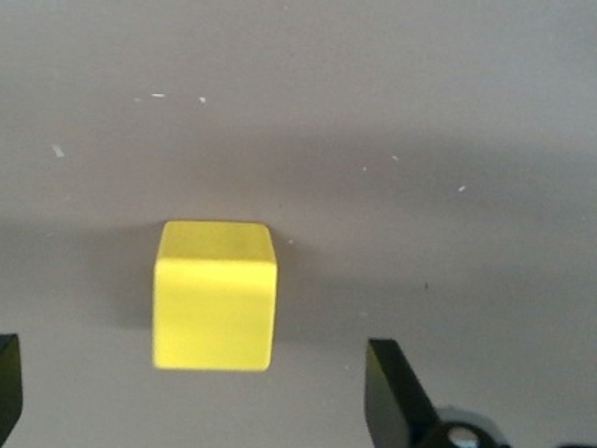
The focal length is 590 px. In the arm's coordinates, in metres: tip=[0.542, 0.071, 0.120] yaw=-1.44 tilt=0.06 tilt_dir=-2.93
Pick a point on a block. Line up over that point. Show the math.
Block: pixel (213, 293)
Where the gripper would land: (209, 246)
Error right in the picture: about 0.002 m
Error up in the picture: about -0.016 m
Picture right, in the arm's axes = (cos(yaw), sin(yaw)) = (cos(-1.44), sin(-1.44)) = (0.130, -0.991)
Picture up, in the arm's axes = (-sin(yaw), cos(yaw)) = (0.991, 0.130)
Move = error right * picture right + error up * picture up = 0.002 * (0.130, -0.991) + (-0.016) * (0.991, 0.130) = (-0.016, -0.004) m
New position = tip + move = (0.542, 0.071) + (-0.016, -0.004) = (0.526, 0.067) m
Length of the move = sqrt((-0.016)^2 + (-0.004)^2) = 0.016 m
Already lined up (within 0.02 m)? 0.016 < 0.02, so yes
